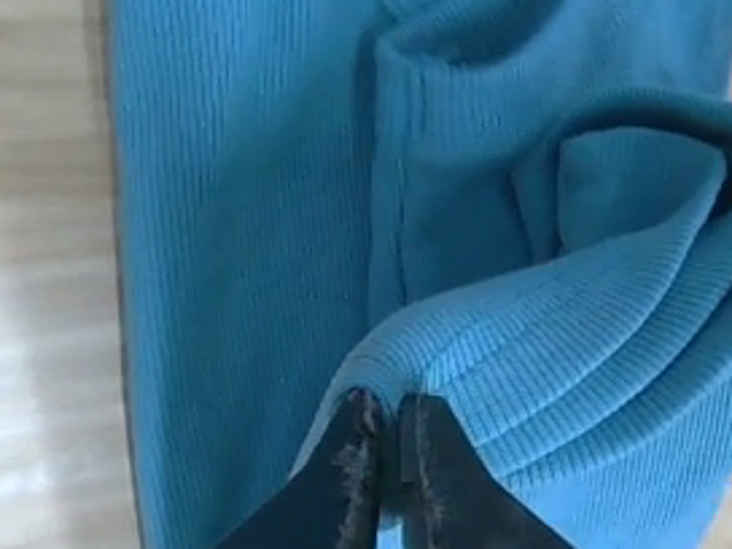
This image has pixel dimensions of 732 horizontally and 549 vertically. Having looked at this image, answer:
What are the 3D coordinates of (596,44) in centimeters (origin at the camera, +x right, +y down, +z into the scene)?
(5.0, -5.0, 22.7)

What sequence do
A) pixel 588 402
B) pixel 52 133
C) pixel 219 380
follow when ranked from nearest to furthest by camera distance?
pixel 588 402
pixel 52 133
pixel 219 380

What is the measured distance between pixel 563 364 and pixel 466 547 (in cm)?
8.0

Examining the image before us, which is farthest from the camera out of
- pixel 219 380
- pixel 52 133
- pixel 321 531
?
pixel 219 380

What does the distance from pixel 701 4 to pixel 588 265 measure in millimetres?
110

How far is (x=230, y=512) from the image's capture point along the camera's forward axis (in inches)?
9.54

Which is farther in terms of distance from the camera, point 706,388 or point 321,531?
point 706,388

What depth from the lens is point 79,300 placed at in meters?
0.219

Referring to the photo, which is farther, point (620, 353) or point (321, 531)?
point (620, 353)

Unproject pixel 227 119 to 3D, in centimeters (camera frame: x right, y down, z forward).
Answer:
(-2.7, -3.0, 20.9)

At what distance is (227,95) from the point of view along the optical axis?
206mm

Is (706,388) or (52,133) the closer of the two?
(706,388)

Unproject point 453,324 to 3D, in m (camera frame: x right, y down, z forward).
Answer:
(0.013, 0.007, 0.157)

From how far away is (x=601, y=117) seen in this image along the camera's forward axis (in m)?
0.224

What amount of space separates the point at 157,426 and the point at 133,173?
0.055 meters

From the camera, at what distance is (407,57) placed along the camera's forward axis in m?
0.207

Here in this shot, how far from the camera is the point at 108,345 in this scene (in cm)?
22.5

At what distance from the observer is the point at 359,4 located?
0.212 m

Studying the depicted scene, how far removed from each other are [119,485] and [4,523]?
0.081ft

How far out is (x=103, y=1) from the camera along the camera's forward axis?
0.203 metres

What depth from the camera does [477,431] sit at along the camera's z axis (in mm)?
158

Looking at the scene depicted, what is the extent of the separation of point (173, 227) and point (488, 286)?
76mm

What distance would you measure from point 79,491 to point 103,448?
0.43 inches
